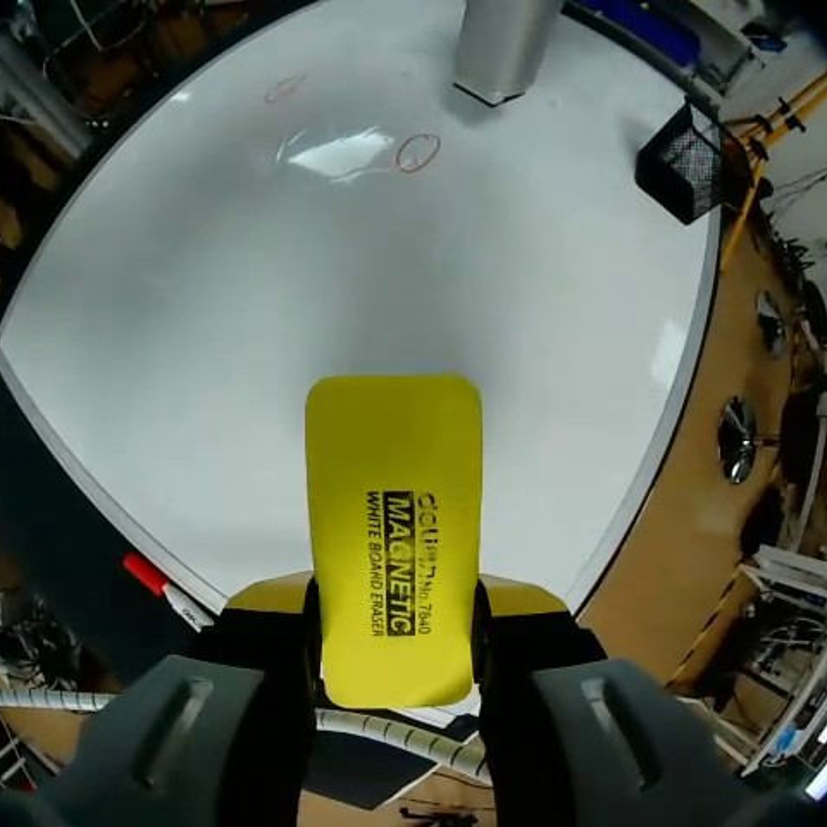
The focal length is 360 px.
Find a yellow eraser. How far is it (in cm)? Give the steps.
Position in the image: (393, 440)
Endpoints: (312, 541), (478, 541)
Apparent size = 478 - 312 = 166 px
Actual size: about 4.3 cm
Depth = focal length * actual size / apparent size = 360 * 4.3 / 166 = 9.3 cm
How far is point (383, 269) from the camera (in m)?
0.214
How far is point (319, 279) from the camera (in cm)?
21.2
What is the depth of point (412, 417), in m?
0.094
